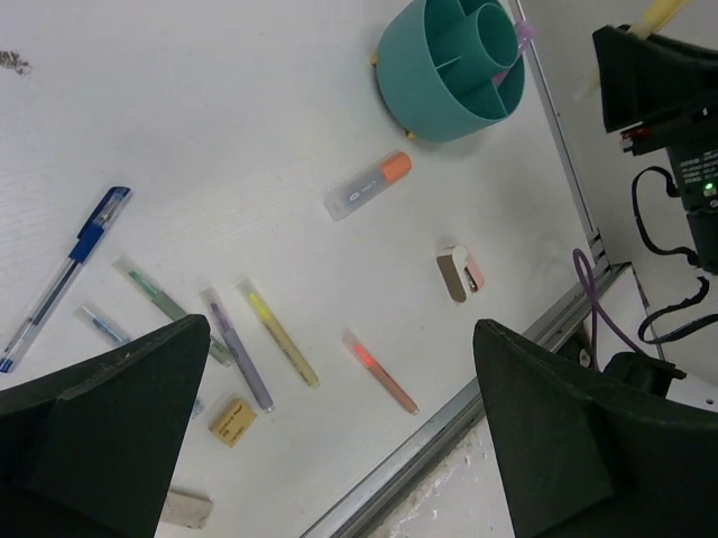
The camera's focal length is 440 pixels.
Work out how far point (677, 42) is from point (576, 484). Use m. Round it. Around 0.38 m
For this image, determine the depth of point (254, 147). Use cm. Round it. Around 39 cm
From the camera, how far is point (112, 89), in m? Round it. Around 0.33 m
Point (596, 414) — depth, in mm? Around 74 mm
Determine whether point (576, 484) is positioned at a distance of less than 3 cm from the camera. No
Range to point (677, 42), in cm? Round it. Around 32 cm
